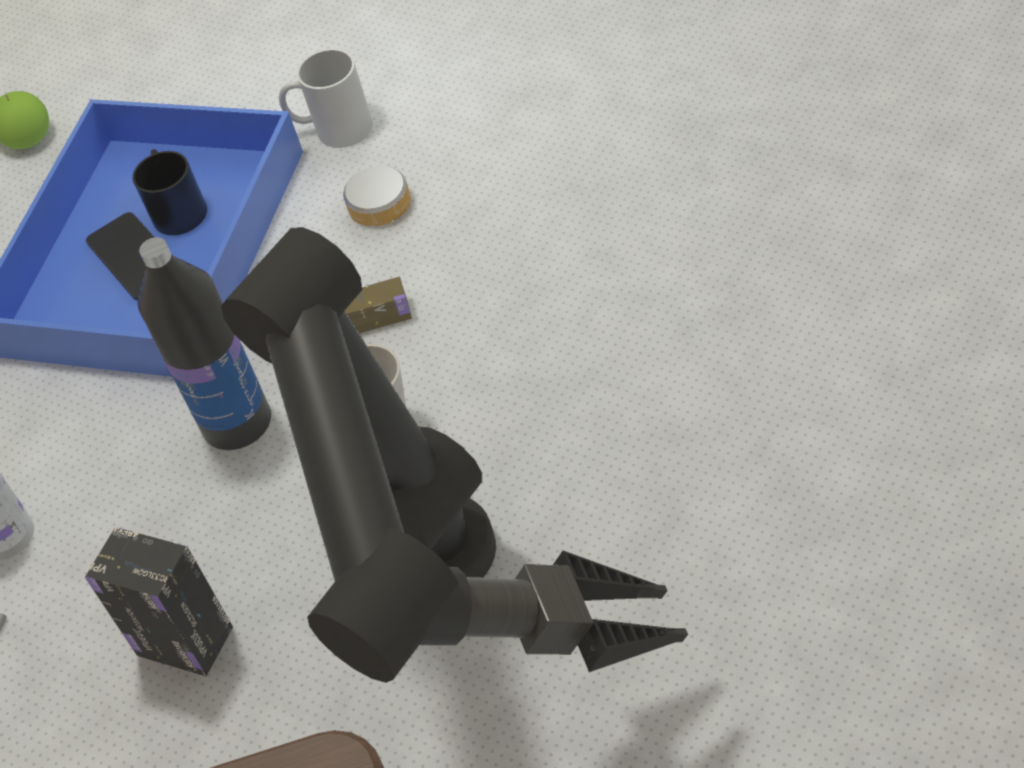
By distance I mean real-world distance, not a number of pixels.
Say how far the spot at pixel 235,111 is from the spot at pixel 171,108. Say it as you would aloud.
ten centimetres
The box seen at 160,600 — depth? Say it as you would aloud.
one hundred eighty centimetres
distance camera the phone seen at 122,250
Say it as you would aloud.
two hundred thirty-four centimetres
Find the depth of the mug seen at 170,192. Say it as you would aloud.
two hundred thirty centimetres
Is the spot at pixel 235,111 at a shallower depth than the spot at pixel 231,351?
no
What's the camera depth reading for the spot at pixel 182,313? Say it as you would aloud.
one hundred ninety-three centimetres
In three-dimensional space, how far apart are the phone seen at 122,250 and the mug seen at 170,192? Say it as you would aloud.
eleven centimetres
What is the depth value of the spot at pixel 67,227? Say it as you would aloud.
two hundred forty centimetres
